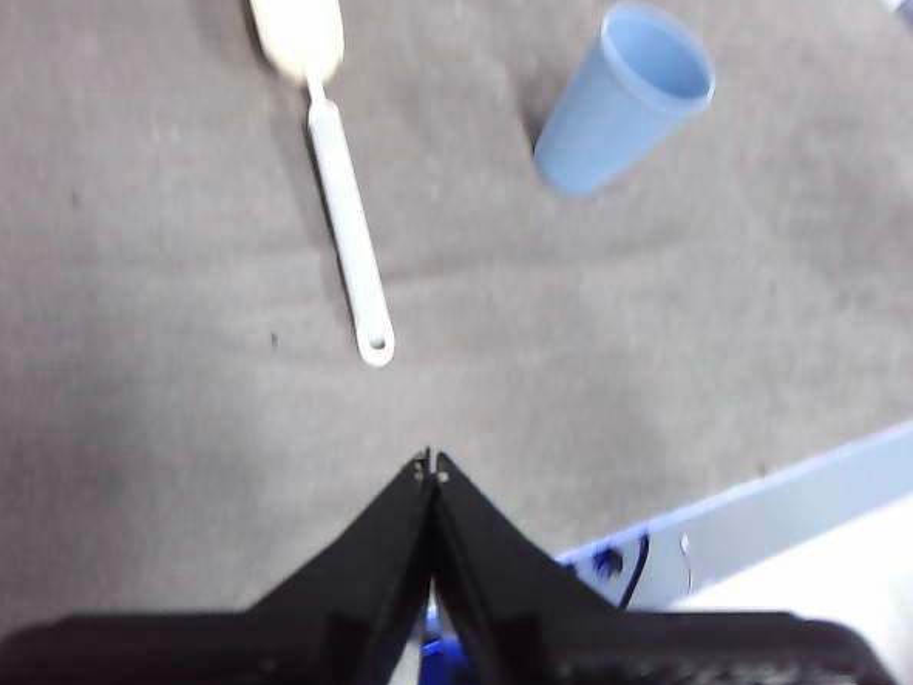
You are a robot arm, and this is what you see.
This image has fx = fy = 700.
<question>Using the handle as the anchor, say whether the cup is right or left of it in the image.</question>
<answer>right</answer>
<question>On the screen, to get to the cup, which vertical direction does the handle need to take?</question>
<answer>up</answer>
